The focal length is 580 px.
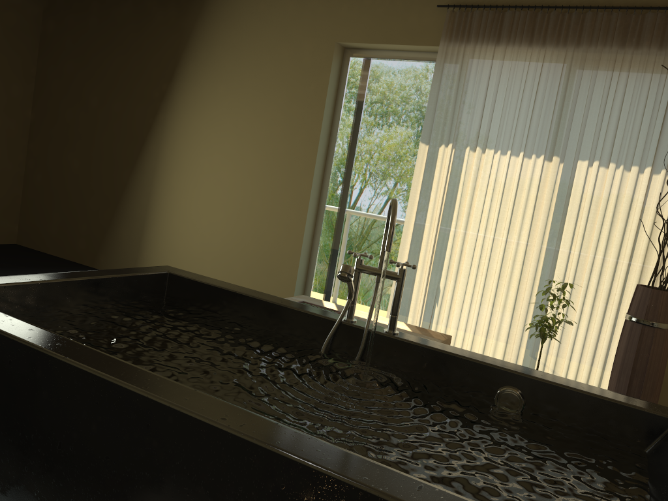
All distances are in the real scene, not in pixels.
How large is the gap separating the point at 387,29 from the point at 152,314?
10.1 ft

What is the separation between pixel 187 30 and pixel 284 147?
152 centimetres

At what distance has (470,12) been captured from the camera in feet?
13.1

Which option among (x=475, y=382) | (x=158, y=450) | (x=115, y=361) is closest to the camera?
(x=158, y=450)

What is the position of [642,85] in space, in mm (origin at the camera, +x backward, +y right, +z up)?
(-3518, 1875, 948)

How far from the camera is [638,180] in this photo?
3.52m

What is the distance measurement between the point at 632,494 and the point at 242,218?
398cm

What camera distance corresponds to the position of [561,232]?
3730 millimetres

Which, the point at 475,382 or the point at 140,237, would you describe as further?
the point at 140,237

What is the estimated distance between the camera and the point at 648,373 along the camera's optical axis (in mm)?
2852

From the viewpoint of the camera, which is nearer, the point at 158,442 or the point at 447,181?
the point at 158,442

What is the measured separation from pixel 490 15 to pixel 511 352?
2279 millimetres

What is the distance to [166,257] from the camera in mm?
5351

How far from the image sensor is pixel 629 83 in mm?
3558

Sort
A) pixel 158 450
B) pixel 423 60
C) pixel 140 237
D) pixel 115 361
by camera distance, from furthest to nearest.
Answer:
1. pixel 140 237
2. pixel 423 60
3. pixel 115 361
4. pixel 158 450

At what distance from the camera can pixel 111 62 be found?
5.65 meters

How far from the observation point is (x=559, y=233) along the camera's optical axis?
147 inches

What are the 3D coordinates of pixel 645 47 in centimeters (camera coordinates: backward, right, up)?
(-350, 189, 117)

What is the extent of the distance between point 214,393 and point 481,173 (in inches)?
115

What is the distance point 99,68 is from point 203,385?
508 cm

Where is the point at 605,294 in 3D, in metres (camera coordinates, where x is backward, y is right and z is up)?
(-3.64, 1.71, -0.33)

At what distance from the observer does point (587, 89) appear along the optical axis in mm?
3665

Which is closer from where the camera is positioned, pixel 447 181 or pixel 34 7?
pixel 447 181
